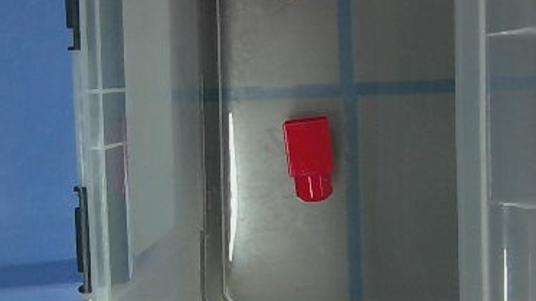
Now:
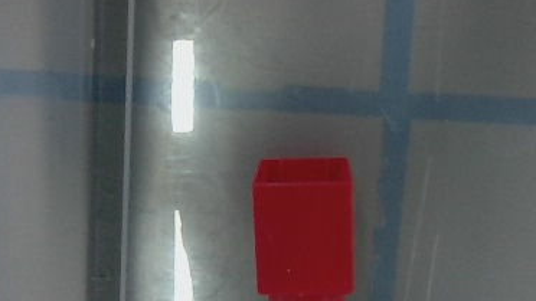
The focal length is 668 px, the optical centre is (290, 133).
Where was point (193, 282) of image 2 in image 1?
[257, 187]
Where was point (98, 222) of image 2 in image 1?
[208, 161]
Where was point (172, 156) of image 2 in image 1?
[243, 123]
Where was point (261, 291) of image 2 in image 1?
[291, 176]
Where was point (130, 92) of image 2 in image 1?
[220, 95]
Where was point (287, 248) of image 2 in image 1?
[301, 153]
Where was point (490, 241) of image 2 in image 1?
[403, 153]
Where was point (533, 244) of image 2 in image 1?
[425, 152]
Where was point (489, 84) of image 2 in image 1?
[391, 74]
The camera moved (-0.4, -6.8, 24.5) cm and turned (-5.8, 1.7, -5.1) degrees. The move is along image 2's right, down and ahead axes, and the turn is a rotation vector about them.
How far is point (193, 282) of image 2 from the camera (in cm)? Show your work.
Match in image 1: (257, 187)
Lens distortion: small
Without the rotation = (257, 187) rotated by (5.8, -1.7, 5.1) degrees = (236, 115)
Disparity in y = 115 - 282 = -167 px
Pixels from centre = 115 - 133 = -18 px
Depth = (focal length * move down - pixels from centre * move ahead) / disparity = (668 * (-6.8) - (-18) * 24.5) / (-167) = (-4542.4 - (-441)) / (-167) = -4101.4 / (-167) = 24.6 cm
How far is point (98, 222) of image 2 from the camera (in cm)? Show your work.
Match in image 1: (208, 161)
Lens distortion: small
Without the rotation = (208, 161) rotated by (5.8, -1.7, 5.1) degrees = (189, 85)
Disparity in y = 85 - 222 = -137 px
Pixels from centre = 85 - 133 = -48 px
Depth = (focal length * move down - pixels from centre * move ahead) / disparity = (668 * (-6.8) - (-48) * 24.5) / (-137) = (-4542.4 - (-1176)) / (-137) = -3366.4 / (-137) = 24.6 cm
